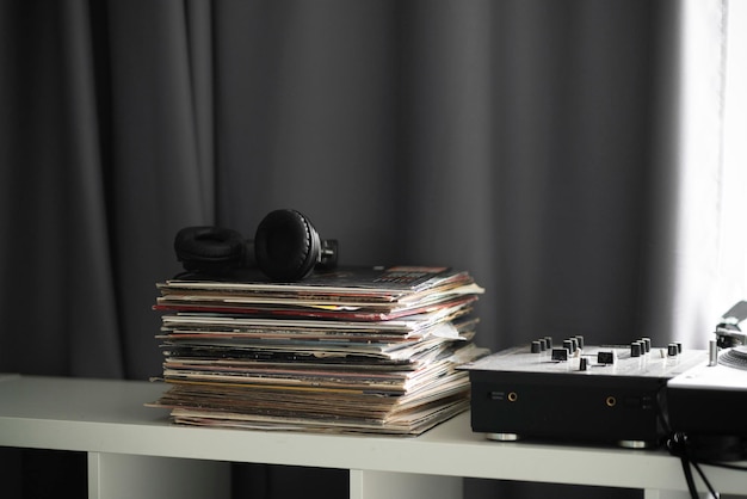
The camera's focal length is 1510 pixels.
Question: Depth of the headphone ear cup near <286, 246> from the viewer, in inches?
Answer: about 73.6 in

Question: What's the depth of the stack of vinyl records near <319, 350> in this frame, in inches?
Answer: about 71.8 in

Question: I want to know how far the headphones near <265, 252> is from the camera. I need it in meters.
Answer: about 1.879 m

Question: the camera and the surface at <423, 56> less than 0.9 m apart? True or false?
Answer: false

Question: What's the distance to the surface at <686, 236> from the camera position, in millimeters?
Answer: about 2040 mm

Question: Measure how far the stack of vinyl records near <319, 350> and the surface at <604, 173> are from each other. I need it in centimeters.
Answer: about 54.7 cm

